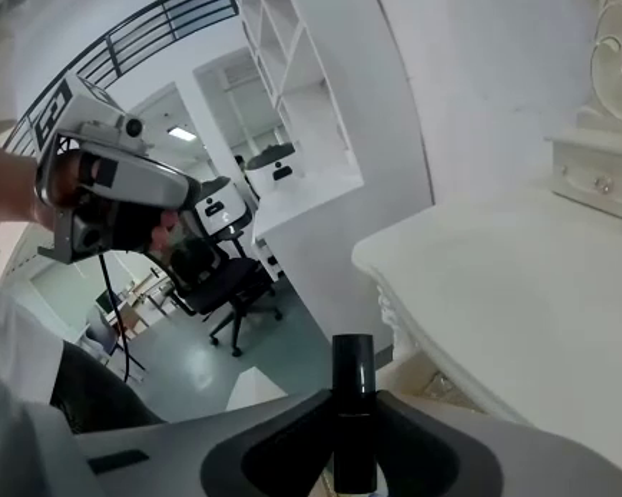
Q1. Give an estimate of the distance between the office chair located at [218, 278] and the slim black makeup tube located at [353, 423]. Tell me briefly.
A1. About 1.570 metres.

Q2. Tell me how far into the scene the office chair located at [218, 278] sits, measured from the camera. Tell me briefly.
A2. I'd say 1.500 metres.

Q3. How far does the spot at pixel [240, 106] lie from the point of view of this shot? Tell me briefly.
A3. That's 4.519 metres.

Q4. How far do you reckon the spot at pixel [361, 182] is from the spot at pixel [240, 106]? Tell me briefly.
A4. About 5.126 metres, straight-line.

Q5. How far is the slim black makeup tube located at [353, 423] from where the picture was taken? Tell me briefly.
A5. The slim black makeup tube located at [353, 423] sits about 0.082 metres away.

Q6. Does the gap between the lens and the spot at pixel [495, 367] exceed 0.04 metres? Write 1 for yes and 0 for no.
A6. 1

